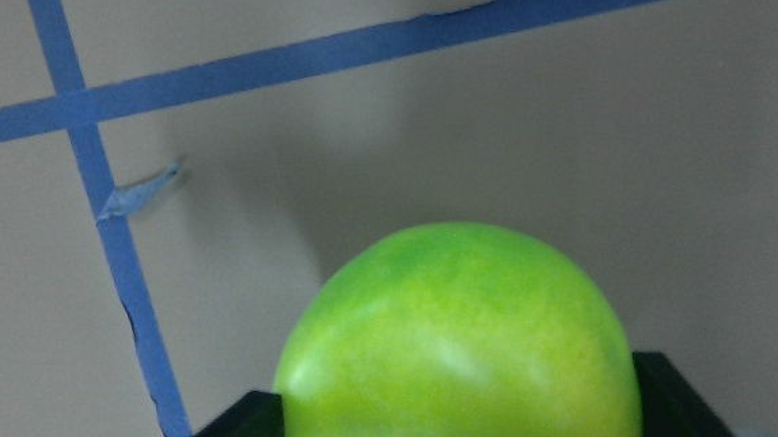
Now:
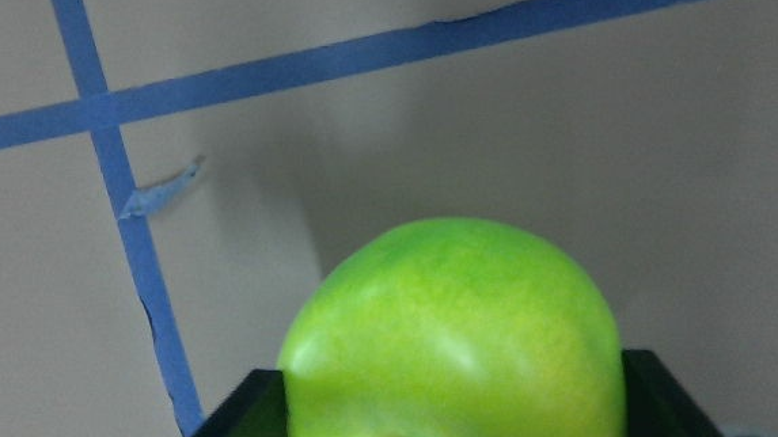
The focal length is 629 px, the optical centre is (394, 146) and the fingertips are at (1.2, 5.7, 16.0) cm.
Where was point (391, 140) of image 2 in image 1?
[382, 138]
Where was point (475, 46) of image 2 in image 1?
[469, 40]
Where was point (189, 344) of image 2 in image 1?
[172, 346]
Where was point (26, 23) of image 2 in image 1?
out of view
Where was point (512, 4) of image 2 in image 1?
out of view
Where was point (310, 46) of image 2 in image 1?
[296, 41]
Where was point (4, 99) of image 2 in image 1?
out of view
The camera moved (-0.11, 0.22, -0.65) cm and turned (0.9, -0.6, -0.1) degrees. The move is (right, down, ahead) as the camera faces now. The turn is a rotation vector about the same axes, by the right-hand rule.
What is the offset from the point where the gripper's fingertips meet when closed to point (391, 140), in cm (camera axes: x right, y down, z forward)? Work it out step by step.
Same point in image 1: (382, 138)
Lens distortion: small
Corrected for the turn = (382, 138) rotated by (-0.9, 0.6, 0.1) degrees = (389, 148)
Parallax in y = 148 - 140 = 8 px, too small to triangulate
Depth ≈ 17.6 cm
Right of the camera = (x - centre x) × depth / focal length = (391 - 394) × 17.6 / 629 = -0.1 cm
Down from the camera = (y - centre y) × depth / focal length = (140 - 146) × 17.6 / 629 = -0.2 cm
Offset = (right, down, depth) - fingertips = (-0.1, -0.2, 17.6) - (1.2, 5.7, 16.0) = (-1.3, -5.9, 1.6) cm
Would the fingertips close on that exact spot? no
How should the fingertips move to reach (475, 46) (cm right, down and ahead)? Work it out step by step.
Same point in image 1: (469, 40)
Lens distortion: small
Corrected for the turn = (469, 40) rotated by (-0.9, 0.6, 0.1) degrees = (476, 50)
Parallax in y = 50 - 46 = 4 px, too small to triangulate
Depth ≈ 16.9 cm
Right of the camera = (x - centre x) × depth / focal length = (475 - 394) × 16.9 / 629 = 2.2 cm
Down from the camera = (y - centre y) × depth / focal length = (46 - 146) × 16.9 / 629 = -2.7 cm
Offset = (right, down, depth) - fingertips = (2.2, -2.7, 16.9) - (1.2, 5.7, 16.0) = (1.0, -8.4, 0.9) cm
Would the fingertips close on that exact spot? no
